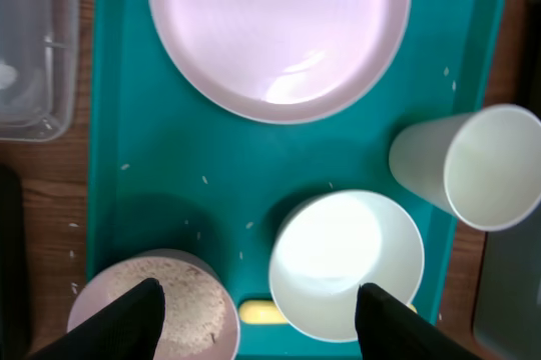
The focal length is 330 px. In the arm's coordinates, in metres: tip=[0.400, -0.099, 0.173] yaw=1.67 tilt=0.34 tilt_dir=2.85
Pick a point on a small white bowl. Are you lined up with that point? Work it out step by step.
Small white bowl: at (348, 245)
Where the gripper would land: (232, 191)
Offset right in the image ≈ 0.098 m
Offset up in the image ≈ -0.047 m
Image right, in the arm's axes = (cos(yaw), sin(yaw)) = (cos(1.67), sin(1.67)) = (-0.099, 0.995)
Image up, in the arm's axes = (-sin(yaw), cos(yaw)) = (-0.995, -0.099)
Move = offset right * image right + offset up * image up = 0.098 * (-0.099, 0.995) + (-0.047) * (-0.995, -0.099) = (0.037, 0.102) m
Target = tip + move = (0.400, -0.099) + (0.037, 0.102) = (0.437, 0.003) m
Distance to move = sqrt(0.037^2 + 0.102^2) = 0.109 m
Lined up (within 0.02 m)? 0.109 >= 0.02, so no
